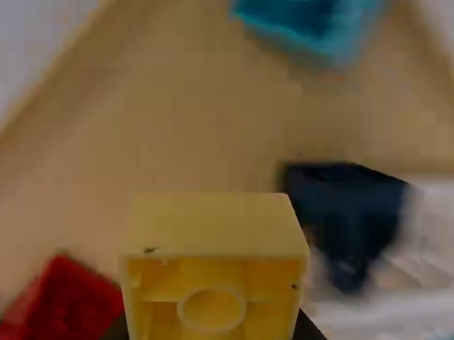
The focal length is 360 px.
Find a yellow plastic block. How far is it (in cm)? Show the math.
Position in the image: (213, 262)
Opposite edges: (125, 299), (299, 299)
Size in pixels = 299 − 125 = 174 px
True size ≈ 3.1 cm
Depth = focal length × true size / size in pixels = 360 × 3.1 / 174 = 6.4 cm
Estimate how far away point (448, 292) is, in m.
0.174
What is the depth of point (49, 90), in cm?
11.3
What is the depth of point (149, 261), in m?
0.063
